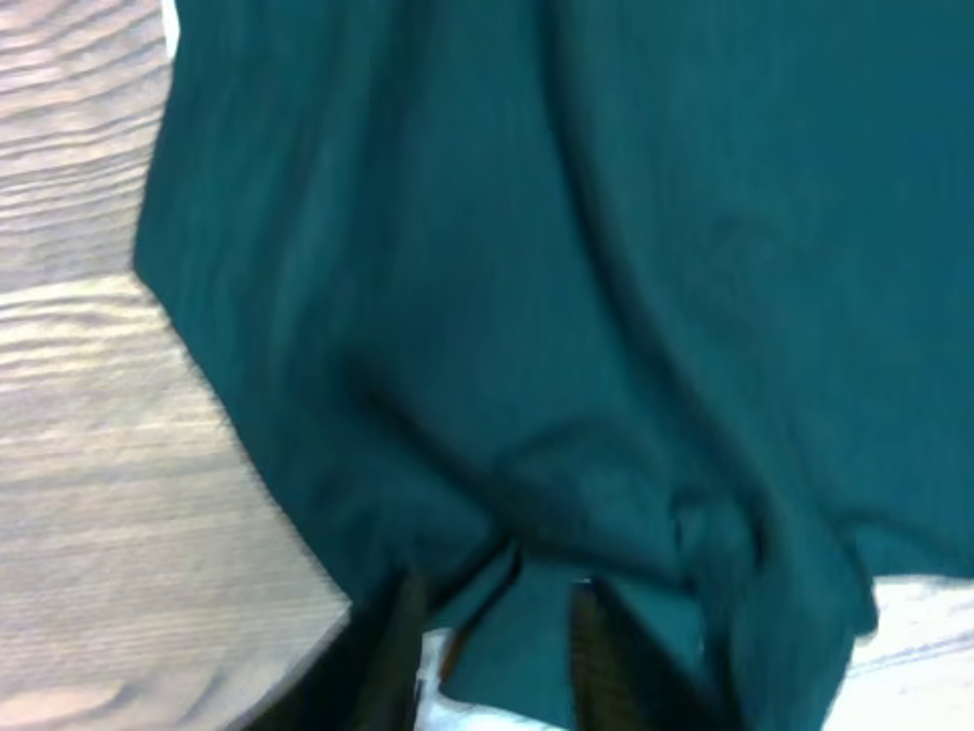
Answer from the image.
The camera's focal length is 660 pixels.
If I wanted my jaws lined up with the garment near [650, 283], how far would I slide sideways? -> right 5.5 cm
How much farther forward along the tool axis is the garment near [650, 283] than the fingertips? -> roughly 16.1 cm
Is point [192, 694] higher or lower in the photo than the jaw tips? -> lower
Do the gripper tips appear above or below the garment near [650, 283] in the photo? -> below
